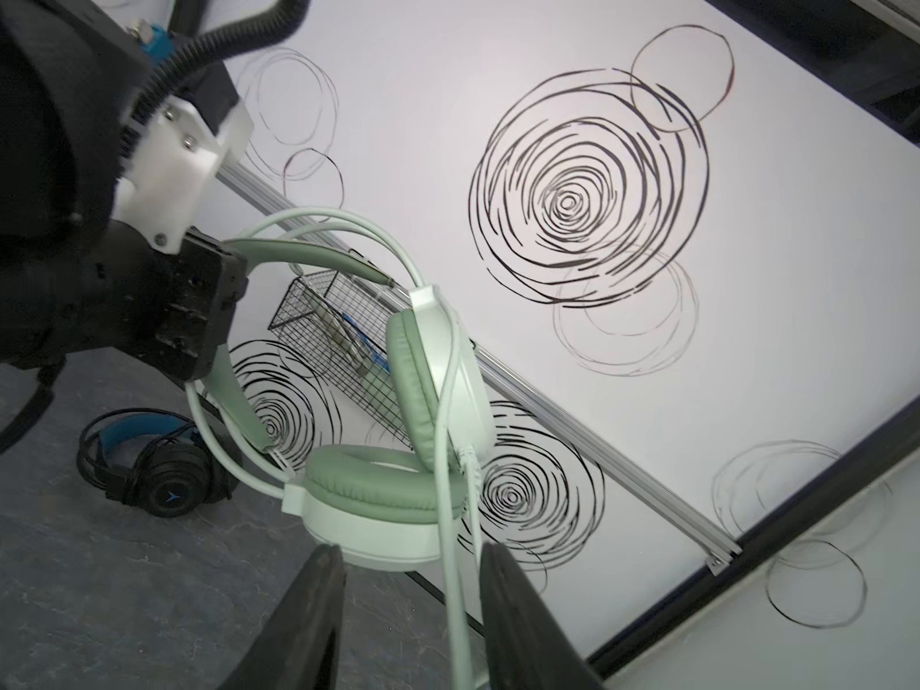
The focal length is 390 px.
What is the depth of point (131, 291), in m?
0.177
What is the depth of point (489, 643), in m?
0.086
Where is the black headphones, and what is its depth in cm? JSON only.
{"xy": [176, 478], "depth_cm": 55.0}
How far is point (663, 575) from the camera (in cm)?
67.4
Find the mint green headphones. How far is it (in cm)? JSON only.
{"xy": [379, 501], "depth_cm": 20.4}
